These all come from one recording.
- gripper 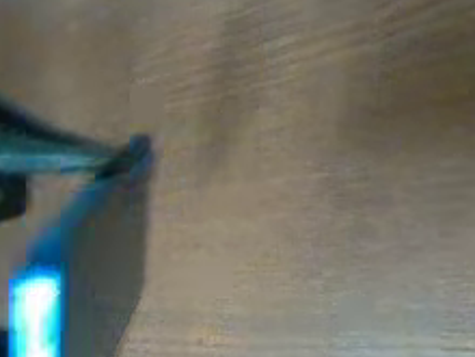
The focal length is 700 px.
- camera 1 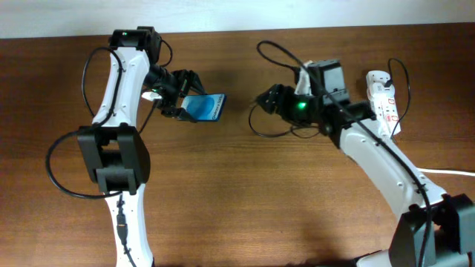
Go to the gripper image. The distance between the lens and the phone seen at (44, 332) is 18.1 centimeters.
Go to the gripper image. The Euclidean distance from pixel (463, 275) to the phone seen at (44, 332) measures 17.1 centimeters.
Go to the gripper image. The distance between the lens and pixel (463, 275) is 28.0 centimeters.
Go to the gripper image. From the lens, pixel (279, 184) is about 37.9 centimeters away.
